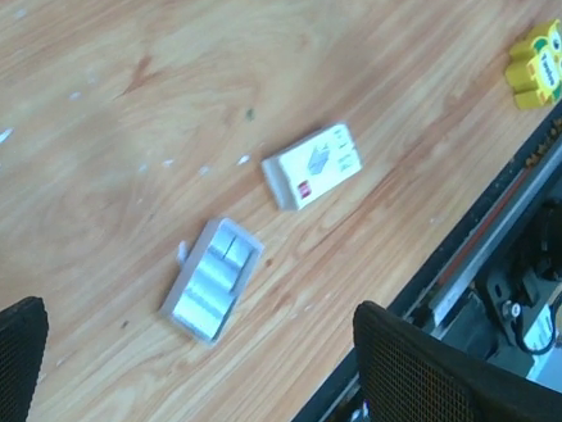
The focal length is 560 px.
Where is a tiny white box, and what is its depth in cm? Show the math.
Location: (316, 163)
Endpoints: (299, 141), (327, 191)
Span in the image = √((327 − 299)² + (191 − 141)²) = 57 px
Real span ≈ 3.2 cm
Distance from the camera = focal length × real span / span in the image = 560 × 3.2 / 57 = 31.4 cm
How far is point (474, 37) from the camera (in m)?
0.415
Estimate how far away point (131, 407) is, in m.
0.263
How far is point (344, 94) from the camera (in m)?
0.341
